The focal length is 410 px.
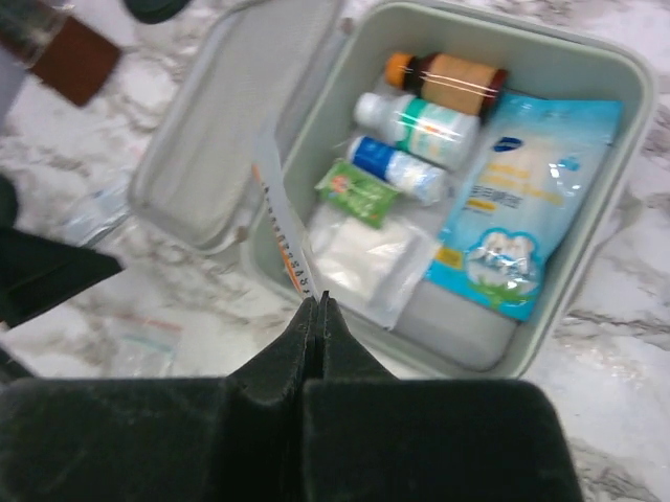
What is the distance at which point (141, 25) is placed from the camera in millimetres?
507

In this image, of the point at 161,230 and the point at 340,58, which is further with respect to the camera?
the point at 161,230

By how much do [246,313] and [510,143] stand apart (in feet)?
0.917

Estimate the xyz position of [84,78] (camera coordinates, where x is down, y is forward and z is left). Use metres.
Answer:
(-0.208, 0.486, 0.303)

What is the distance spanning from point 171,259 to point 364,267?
0.217 meters

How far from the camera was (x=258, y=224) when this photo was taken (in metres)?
0.318

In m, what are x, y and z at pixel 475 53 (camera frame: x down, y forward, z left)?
(-0.161, 0.329, -0.111)

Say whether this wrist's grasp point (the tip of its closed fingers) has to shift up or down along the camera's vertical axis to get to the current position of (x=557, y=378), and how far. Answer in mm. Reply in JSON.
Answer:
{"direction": "down", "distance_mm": 77}

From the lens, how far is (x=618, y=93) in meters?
0.288

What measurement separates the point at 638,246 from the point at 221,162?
33.7cm

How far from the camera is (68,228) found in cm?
47.9

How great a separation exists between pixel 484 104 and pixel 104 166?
42.3 cm

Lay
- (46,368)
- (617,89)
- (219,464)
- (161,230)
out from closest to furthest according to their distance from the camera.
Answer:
1. (219,464)
2. (617,89)
3. (161,230)
4. (46,368)

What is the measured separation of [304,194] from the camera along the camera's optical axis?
0.356 metres

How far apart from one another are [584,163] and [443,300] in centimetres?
15.0

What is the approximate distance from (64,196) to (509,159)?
1.625ft

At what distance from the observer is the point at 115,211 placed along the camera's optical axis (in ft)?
1.498

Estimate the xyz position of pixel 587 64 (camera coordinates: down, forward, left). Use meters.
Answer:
(-0.132, 0.284, -0.175)

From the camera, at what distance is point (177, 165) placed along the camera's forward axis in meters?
0.386

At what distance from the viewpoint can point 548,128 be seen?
12.77 inches

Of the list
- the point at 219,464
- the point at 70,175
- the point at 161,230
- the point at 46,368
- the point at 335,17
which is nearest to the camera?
the point at 219,464

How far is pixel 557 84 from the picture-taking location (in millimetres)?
315

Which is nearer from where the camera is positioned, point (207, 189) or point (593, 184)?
point (593, 184)

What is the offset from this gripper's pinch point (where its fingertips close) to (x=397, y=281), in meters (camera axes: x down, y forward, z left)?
(0.004, 0.190, -0.055)

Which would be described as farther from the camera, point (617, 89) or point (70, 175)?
point (70, 175)

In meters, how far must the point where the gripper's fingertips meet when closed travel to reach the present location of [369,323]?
0.209

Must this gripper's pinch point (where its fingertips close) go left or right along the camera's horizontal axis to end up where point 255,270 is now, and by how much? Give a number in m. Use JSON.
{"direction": "left", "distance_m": 0.056}
